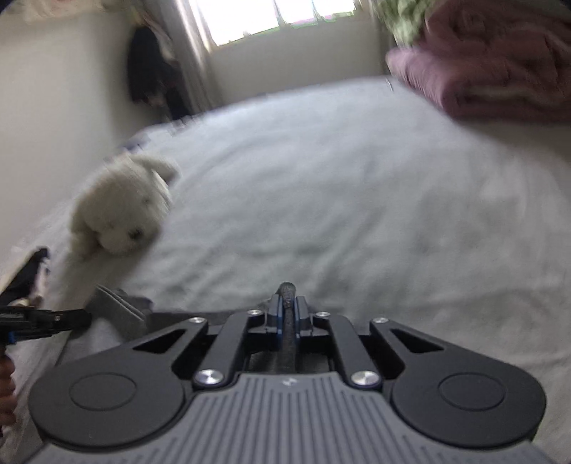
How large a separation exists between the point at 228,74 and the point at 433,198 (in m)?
2.311

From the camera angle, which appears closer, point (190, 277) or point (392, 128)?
point (190, 277)

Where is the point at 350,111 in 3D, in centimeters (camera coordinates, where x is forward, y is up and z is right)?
(60.0, 31.2, 15.6)

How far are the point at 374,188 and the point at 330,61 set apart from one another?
1954mm

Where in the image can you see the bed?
(321,178)

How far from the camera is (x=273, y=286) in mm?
219

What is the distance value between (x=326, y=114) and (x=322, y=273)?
549 mm

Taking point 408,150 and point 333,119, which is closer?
point 408,150

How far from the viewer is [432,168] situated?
29.7cm

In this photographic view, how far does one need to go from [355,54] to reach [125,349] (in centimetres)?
219.4

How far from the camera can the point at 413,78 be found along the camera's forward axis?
573mm

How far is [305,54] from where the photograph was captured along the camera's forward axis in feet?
5.717

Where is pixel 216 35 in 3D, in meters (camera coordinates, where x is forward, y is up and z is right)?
(1.853, 1.852, -0.656)

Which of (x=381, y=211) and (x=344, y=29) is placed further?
(x=344, y=29)

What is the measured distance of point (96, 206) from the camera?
0.292 m

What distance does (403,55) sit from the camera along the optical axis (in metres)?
0.623

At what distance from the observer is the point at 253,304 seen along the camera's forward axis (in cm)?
20.9

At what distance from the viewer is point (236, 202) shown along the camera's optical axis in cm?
35.3
